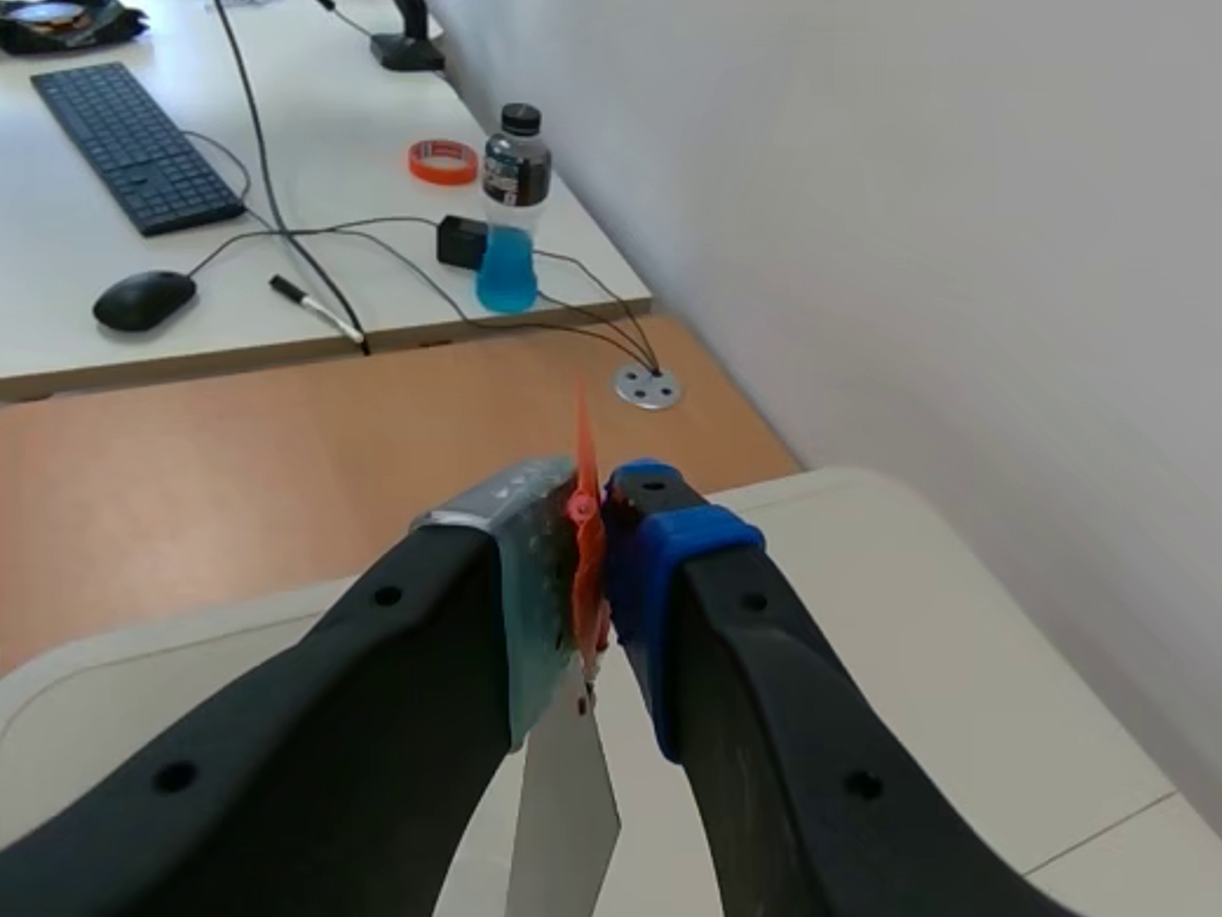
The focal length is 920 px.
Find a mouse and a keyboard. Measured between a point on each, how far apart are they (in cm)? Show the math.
Mouse: pixel (144, 301), depth ≈ 89.8 cm
Keyboard: pixel (139, 137), depth ≈ 112.1 cm
Gap in the image plane ≈ 28.3 cm
Depth gap = 112.1 - 89.8 = 22.3 cm
Distance = √(gap in the image plane² + depth gap²) = √(28.3² + 22.3²) = 36.0 cm
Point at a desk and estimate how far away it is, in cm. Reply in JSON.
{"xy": [64, 266], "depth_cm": 94.2}
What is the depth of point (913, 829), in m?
0.062
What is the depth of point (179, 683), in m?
0.424
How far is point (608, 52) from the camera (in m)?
1.143
